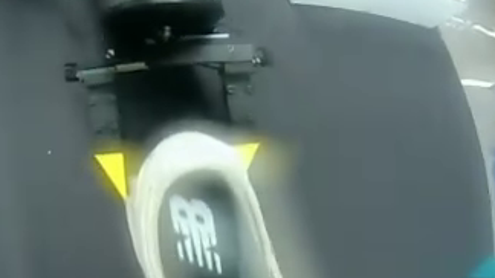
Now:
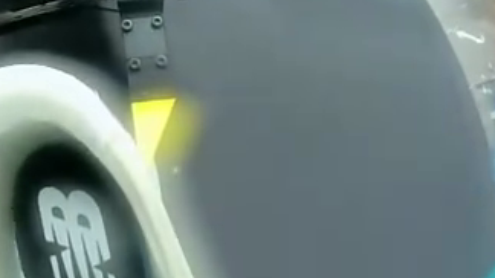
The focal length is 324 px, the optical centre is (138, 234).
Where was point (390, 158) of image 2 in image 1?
[394, 173]
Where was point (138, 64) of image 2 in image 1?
[238, 118]
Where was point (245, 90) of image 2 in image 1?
[293, 125]
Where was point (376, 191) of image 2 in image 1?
[381, 199]
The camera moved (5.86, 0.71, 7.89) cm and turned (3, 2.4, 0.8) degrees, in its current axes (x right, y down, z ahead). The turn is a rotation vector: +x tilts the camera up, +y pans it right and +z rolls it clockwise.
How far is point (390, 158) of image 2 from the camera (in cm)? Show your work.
In image 1: (394, 173)
Lens distortion: too large to triangulate
Depth by eye ~ 19.8 cm
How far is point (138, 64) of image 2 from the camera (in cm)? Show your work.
In image 1: (238, 118)
Lens distortion: too large to triangulate
Depth by eye ~ 13.1 cm
